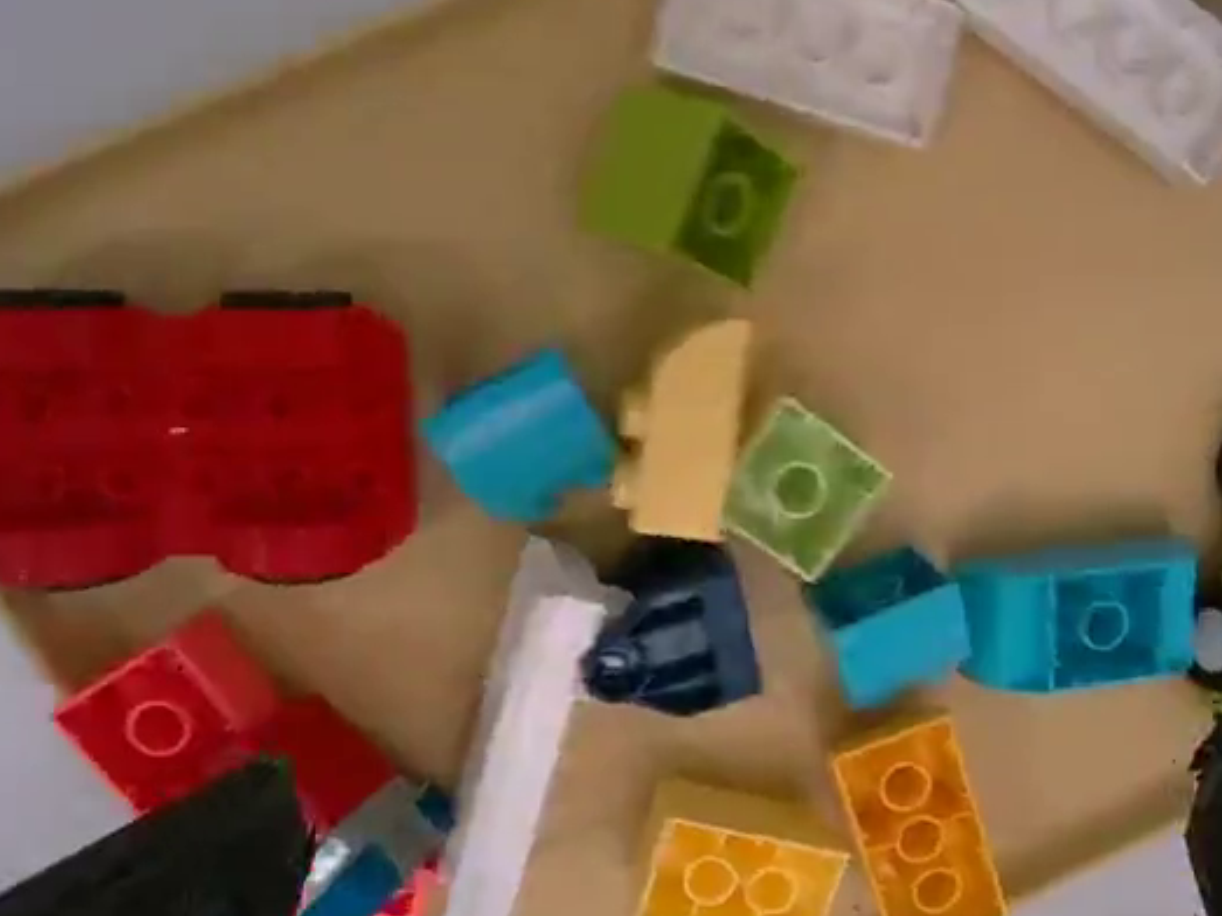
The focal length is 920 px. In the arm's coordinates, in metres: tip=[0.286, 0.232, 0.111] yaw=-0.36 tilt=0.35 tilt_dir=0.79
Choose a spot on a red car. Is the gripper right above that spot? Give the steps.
Red car: at (190, 442)
Going straight down, the gripper lands at: (677, 556)
Offset right in the image ≈ -0.099 m
Offset up in the image ≈ 0.028 m
Image right, in the arm's axes = (cos(yaw), sin(yaw)) = (cos(-0.36), sin(-0.36)) = (0.936, -0.352)
Image up, in the arm's axes = (-sin(yaw), cos(yaw)) = (0.352, 0.936)
Move = offset right × image right + offset up × image up = -0.099 × (0.936, -0.352) + 0.028 × (0.352, 0.936) = (-0.083, 0.061) m
Goal = tip + move = (0.286, 0.232) + (-0.083, 0.061) = (0.203, 0.293) m
Length of the move = √((-0.083)² + 0.061²) = 0.103 m
Lined up (within 0.02 m)? 0.103 ≥ 0.02, so no
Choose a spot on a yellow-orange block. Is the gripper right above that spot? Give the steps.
Yellow-orange block: at (744, 870)
Going straight down, the gripper lands at: (677, 556)
Offset right in the image ≈ 0.016 m
Offset up in the image ≈ -0.084 m
Image right, in the arm's axes = (cos(yaw), sin(yaw)) = (cos(-0.36), sin(-0.36)) = (0.936, -0.352)
Image up, in the arm's axes = (-sin(yaw), cos(yaw)) = (0.352, 0.936)
Move = offset right × image right + offset up × image up = 0.016 × (0.936, -0.352) + (-0.084) × (0.352, 0.936) = (-0.015, -0.084) m
Goal = tip + move = (0.286, 0.232) + (-0.015, -0.084) = (0.271, 0.148) m
Length of the move = √((-0.015)² + (-0.084)²) = 0.085 m
Lined up (within 0.02 m)? 0.085 ≥ 0.02, so no
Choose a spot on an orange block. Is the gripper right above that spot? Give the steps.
Orange block: at (919, 833)
Going straight down, the gripper lands at: (677, 556)
Offset right in the image ≈ 0.062 m
Offset up in the image ≈ -0.079 m
Image right, in the arm's axes = (cos(yaw), sin(yaw)) = (cos(-0.36), sin(-0.36)) = (0.936, -0.352)
Image up, in the arm's axes = (-sin(yaw), cos(yaw)) = (0.352, 0.936)
Move = offset right × image right + offset up × image up = 0.062 × (0.936, -0.352) + (-0.079) × (0.352, 0.936) = (0.030, -0.096) m
Goal = tip + move = (0.286, 0.232) + (0.030, -0.096) = (0.316, 0.136) m
Length of the move = √(0.030² + (-0.096)²) = 0.101 m
Lined up (within 0.02 m)? 0.101 ≥ 0.02, so no
